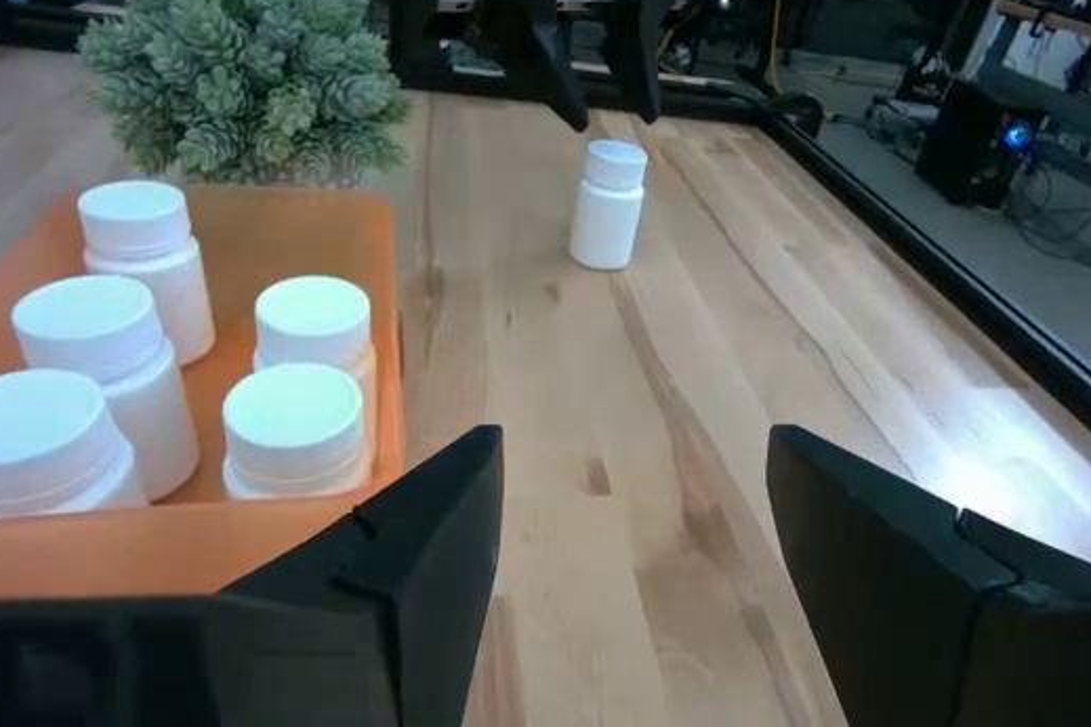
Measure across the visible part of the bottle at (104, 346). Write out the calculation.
Physical size ~ 7.3 cm
Endpoints: (50, 285), (198, 451)
Apparent size = sqrt((198 - 50)**2 + (451 - 285)**2) = 222 px
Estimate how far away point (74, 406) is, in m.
0.174
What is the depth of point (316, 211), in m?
0.307
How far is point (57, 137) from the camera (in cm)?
46.1
